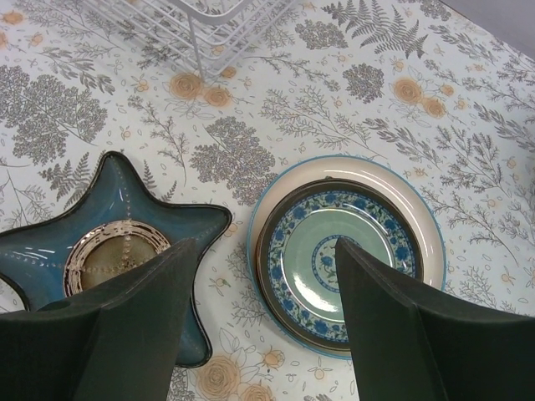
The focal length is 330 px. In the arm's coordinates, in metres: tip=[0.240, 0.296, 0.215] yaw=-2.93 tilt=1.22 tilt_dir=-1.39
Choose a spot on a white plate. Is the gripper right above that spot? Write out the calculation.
White plate: at (346, 167)
Spot straight below the gripper: (248, 288)
Gap right in the picture ≈ 0.103 m
Gap up in the picture ≈ 0.127 m
Picture right, in the arm's axes = (cos(yaw), sin(yaw)) = (cos(-2.93), sin(-2.93)) = (-0.978, -0.210)
Picture up, in the arm's axes = (-sin(yaw), cos(yaw)) = (0.210, -0.978)
Move = gap right × picture right + gap up × picture up = 0.103 × (-0.978, -0.210) + 0.127 × (0.210, -0.978) = (-0.074, -0.146) m
New position = tip + move = (0.240, 0.296) + (-0.074, -0.146) = (0.166, 0.150) m
Distance to move = √((-0.074)² + (-0.146)²) = 0.164 m
Lined up (within 0.02 m)? 0.164 ≥ 0.02, so no
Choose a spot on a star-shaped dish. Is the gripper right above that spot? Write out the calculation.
Star-shaped dish: at (51, 258)
Spot straight below the gripper: (248, 288)
Gap right in the picture ≈ -0.188 m
Gap up in the picture ≈ 0.023 m
Picture right, in the arm's axes = (cos(yaw), sin(yaw)) = (cos(-2.93), sin(-2.93)) = (-0.978, -0.210)
Picture up, in the arm's axes = (-sin(yaw), cos(yaw)) = (0.210, -0.978)
Move = gap right × picture right + gap up × picture up = -0.188 × (-0.978, -0.210) + 0.023 × (0.210, -0.978) = (0.189, 0.017) m
New position = tip + move = (0.240, 0.296) + (0.189, 0.017) = (0.429, 0.313) m
Distance to move = √(0.189² + 0.017²) = 0.190 m
Lined up (within 0.02 m)? 0.190 ≥ 0.02, so no
